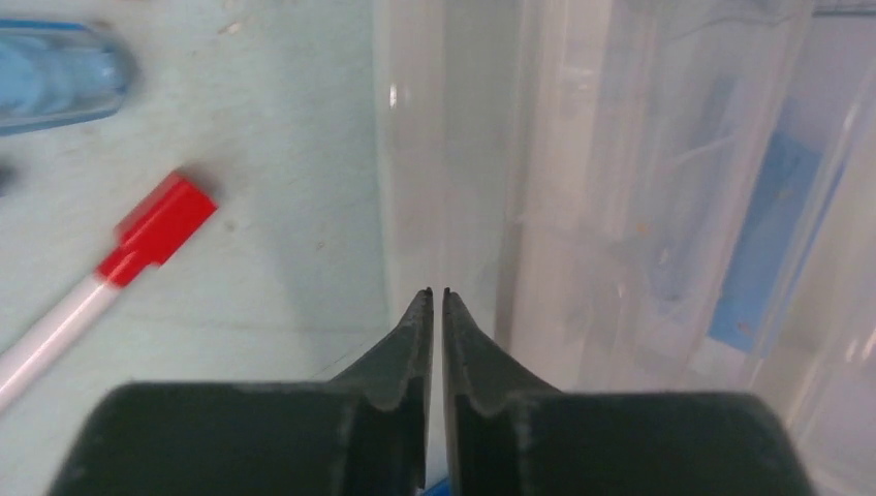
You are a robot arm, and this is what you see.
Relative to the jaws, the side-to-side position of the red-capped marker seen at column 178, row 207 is 0.071 m left.
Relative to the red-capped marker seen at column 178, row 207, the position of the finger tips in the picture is lower.
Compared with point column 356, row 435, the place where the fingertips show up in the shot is higher.
